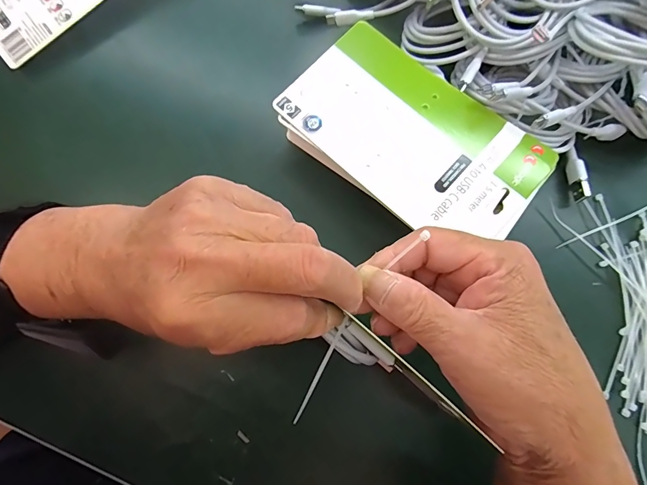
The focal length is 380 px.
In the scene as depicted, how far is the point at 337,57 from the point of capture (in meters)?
0.288

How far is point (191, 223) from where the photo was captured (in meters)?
0.159

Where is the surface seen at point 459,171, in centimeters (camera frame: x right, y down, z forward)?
(9.5, -5.0, 26.9)

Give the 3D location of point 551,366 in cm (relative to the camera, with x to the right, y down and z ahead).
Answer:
(9.7, 5.3, 16.4)

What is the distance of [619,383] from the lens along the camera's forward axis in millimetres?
267

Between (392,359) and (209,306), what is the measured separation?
0.109 m

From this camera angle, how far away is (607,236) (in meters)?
0.290

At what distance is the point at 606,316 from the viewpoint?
0.284 metres

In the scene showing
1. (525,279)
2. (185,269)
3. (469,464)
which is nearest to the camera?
(185,269)

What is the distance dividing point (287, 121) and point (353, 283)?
0.524ft

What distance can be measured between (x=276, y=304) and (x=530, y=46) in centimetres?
26.3

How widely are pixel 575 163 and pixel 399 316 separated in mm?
212

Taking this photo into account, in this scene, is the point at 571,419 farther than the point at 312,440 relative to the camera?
No

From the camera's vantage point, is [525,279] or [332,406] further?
[332,406]

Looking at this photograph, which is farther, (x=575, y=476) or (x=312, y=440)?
(x=312, y=440)

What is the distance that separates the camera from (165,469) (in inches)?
10.42

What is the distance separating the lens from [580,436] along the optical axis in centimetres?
16.1

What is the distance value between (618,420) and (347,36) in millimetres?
341

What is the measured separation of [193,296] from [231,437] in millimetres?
169

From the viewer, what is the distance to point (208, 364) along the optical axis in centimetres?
28.1

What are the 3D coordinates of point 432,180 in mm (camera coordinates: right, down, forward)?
(76, -43, 268)

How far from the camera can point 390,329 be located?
0.683ft

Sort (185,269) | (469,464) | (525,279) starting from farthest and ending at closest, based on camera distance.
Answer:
1. (469,464)
2. (525,279)
3. (185,269)
